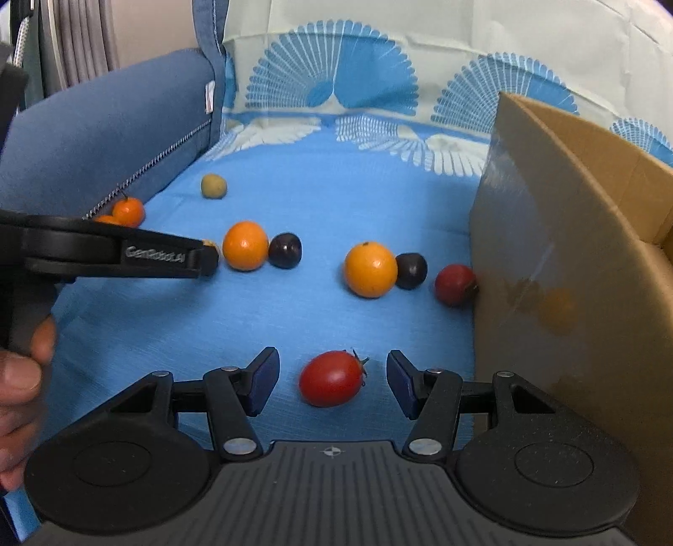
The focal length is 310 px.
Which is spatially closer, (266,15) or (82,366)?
(82,366)

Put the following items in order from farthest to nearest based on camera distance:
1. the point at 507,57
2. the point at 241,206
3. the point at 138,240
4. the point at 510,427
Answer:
the point at 507,57, the point at 241,206, the point at 138,240, the point at 510,427

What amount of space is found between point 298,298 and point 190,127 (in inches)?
13.73

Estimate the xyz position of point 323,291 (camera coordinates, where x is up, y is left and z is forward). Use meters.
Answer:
(-0.007, 0.006, 0.230)

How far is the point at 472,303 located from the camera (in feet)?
0.726

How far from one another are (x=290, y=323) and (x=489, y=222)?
16.3 centimetres

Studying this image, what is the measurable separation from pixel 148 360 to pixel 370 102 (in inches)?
18.04

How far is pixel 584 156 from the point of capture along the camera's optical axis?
8.19 inches

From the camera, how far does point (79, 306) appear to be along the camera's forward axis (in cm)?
20.7

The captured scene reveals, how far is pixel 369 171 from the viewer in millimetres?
348

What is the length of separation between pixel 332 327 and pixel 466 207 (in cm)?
20.6

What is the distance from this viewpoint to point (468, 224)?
288mm

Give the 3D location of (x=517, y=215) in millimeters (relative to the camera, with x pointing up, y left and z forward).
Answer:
(38, -107, 157)

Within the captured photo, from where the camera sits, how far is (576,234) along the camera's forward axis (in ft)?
0.305

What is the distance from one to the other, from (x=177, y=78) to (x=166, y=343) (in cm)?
38.2

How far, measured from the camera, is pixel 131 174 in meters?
0.300

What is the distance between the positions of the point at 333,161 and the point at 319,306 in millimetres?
218

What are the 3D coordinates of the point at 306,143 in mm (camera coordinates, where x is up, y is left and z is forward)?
(195, 35, 415)

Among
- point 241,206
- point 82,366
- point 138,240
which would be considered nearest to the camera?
point 138,240

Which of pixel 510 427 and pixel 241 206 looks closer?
pixel 510 427

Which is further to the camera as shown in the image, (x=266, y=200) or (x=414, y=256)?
(x=266, y=200)

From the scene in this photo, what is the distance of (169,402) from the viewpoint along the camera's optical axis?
7.1 cm

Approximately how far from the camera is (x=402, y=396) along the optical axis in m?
0.104
